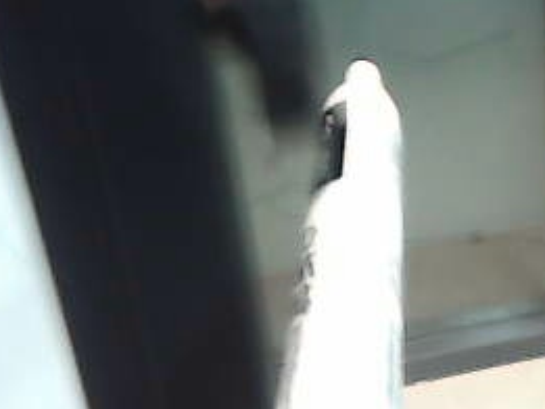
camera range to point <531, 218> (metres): 1.8
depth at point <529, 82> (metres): 1.6
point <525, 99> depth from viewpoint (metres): 1.7
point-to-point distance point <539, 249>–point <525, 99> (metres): 0.3
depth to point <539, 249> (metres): 1.8
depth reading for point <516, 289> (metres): 1.8
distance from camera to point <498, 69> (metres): 1.6
